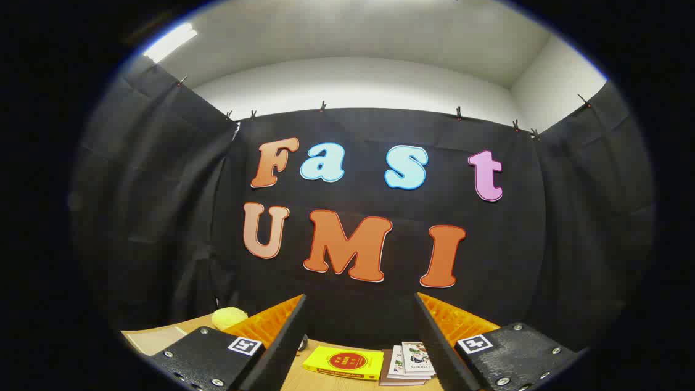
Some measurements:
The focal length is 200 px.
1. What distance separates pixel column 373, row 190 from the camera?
Approx. 34.5 inches.
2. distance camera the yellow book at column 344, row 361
Approx. 17.8 inches.
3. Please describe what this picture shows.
A fisheye view shows two black and orange gripper fingers over a table with a yellow box or book and some booklets, in front of a black curtain with colourful letters spelling "Fast UMI".
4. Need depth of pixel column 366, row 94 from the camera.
Approx. 51.9 inches.
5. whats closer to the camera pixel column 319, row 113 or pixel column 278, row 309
Pixel column 278, row 309.
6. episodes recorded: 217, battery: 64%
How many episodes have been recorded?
217 episodes have been recorded.
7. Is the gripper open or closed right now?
The gripper is open, with a gap between its two fingers.
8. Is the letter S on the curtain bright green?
No, the letter S is light blue.
